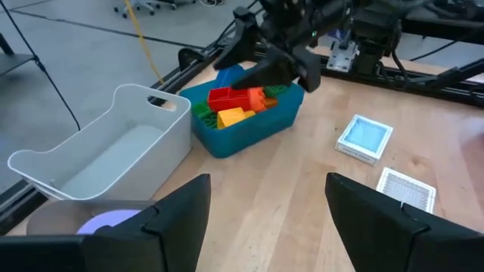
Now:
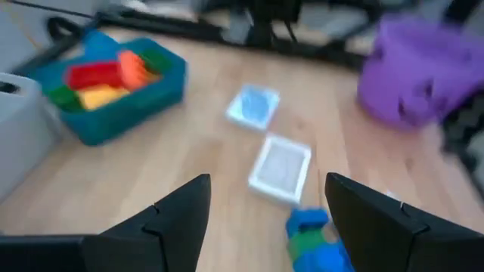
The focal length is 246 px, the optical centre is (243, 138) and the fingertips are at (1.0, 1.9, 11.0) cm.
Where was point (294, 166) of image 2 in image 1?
[417, 202]
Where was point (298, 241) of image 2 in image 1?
out of view
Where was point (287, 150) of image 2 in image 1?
[406, 183]
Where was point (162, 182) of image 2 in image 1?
[280, 198]
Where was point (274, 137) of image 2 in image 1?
[389, 168]
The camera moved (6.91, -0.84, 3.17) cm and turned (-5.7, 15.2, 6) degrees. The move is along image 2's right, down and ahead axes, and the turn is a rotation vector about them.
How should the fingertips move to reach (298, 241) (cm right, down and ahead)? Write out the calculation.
In image 1: out of view, so can't triangulate
Depth by eye: about 24.5 cm
Right of the camera = (x - centre x) * depth / focal length = (298 - 243) * 24.5 / 246 = 5.5 cm
Down from the camera = (y - centre y) * depth / focal length = (241 - 138) * 24.5 / 246 = 10.3 cm
From the fingertips = (right, down, depth) - fingertips = (5.5, 10.3, 24.5) - (1.0, 1.9, 11.0) = (4.5, 8.4, 13.5) cm
Would the fingertips close on that exact spot? no
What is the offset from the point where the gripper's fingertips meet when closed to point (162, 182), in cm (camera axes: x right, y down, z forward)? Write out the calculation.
In image 1: (280, 198)
Lens distortion: small
With the camera's turn undone = (280, 198) rotated by (5.7, -15.2, -6) degrees = (219, 171)
Disparity in x = 219 - 162 = 57 px
Pixels from centre = 219 - 243 = -24 px
Depth = (focal length * move right - pixels from centre * move ahead) / disparity = (246 * 6.91 - (-24) * 3.17) / 57 = (1699.86 - (-76.08)) / 57 = 1775.94 / 57 = 31.2 cm
Right of the camera = (x - centre x) * depth / focal length = (162 - 243) * 31.2 / 246 = -10.3 cm
Down from the camera = (y - centre y) * depth / focal length = (182 - 138) * 31.2 / 246 = 5.6 cm
From the fingertips = (right, down, depth) - fingertips = (-10.3, 5.6, 31.2) - (1.0, 1.9, 11.0) = (-11.3, 3.7, 20.2) cm
Would the fingertips close on that exact spot? no
